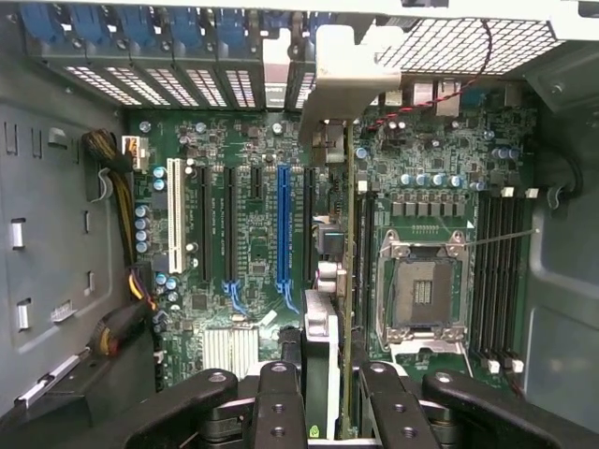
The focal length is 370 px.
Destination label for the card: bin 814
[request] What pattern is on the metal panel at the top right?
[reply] It has a mesh pattern of many small holes.
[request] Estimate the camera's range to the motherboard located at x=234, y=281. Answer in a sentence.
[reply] The camera sees the motherboard located at x=234, y=281 at a depth of 28.4cm.
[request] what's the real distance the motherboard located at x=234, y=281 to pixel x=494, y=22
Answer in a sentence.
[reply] The 3D distance between the motherboard located at x=234, y=281 and pixel x=494, y=22 comes to 22.7cm.
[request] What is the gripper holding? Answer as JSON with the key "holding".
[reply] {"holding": "computer expansion card"}
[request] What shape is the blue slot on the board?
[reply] The blue slot is a long, thin rectangle.
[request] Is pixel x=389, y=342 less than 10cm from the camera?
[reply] nope
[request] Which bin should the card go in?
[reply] The card should go in bin 814.
